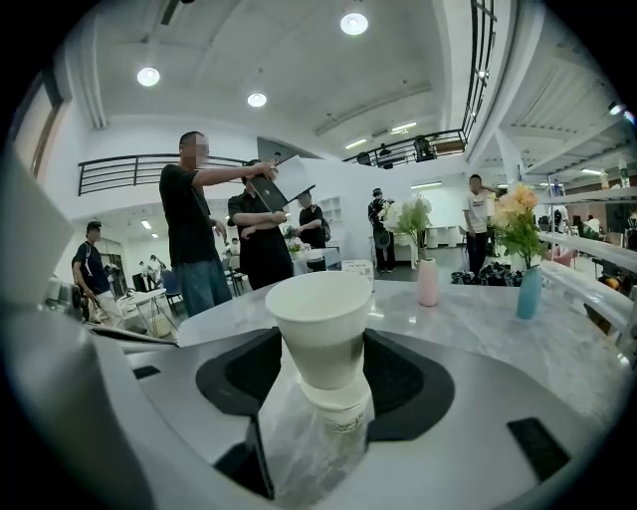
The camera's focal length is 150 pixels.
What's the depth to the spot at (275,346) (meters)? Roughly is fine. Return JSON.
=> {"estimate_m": 0.08}
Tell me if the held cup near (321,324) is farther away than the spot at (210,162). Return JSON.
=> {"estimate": false}
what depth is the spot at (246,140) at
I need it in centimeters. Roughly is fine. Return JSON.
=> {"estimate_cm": 392}
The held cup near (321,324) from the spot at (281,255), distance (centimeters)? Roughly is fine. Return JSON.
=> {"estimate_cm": 112}
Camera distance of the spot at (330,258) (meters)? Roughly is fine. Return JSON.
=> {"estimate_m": 1.81}
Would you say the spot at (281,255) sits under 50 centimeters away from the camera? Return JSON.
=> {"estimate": false}
